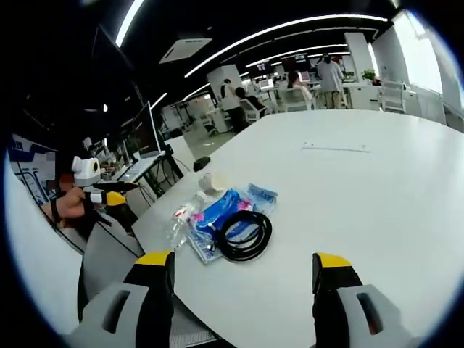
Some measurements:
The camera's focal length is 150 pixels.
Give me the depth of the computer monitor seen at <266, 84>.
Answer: 316.0 cm
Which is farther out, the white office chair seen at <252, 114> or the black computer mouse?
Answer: The white office chair
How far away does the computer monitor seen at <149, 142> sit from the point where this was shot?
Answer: 60.6 cm
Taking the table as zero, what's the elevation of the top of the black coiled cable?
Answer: 2.6 cm
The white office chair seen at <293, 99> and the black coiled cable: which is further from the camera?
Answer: The white office chair
